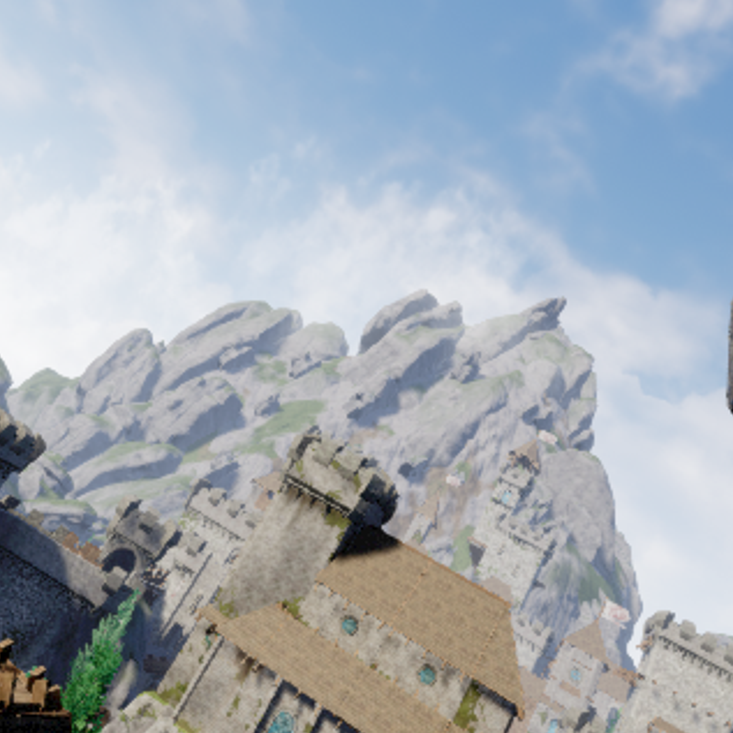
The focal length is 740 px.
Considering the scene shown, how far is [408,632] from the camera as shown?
168ft

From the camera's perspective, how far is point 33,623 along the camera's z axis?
224 feet

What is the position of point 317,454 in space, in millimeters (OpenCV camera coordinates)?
(-3800, 6263, 56643)

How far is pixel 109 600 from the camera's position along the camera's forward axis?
231 feet

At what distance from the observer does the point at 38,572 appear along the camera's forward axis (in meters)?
68.5

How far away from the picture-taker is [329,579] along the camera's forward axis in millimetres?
53640

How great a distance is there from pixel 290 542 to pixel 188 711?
1233cm

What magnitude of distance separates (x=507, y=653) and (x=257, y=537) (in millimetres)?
18910

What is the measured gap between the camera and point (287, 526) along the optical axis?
183 feet

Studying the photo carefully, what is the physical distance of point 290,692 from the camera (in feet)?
159

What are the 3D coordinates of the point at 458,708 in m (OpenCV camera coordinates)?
(5.67, 21.12, 49.39)

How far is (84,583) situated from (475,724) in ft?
126

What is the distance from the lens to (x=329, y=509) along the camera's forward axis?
55756mm

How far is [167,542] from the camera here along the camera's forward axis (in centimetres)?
7547

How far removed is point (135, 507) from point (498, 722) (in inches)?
1657

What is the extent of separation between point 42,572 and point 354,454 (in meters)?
33.2

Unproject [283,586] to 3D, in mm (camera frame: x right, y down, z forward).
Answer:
(-6033, 15141, 54194)
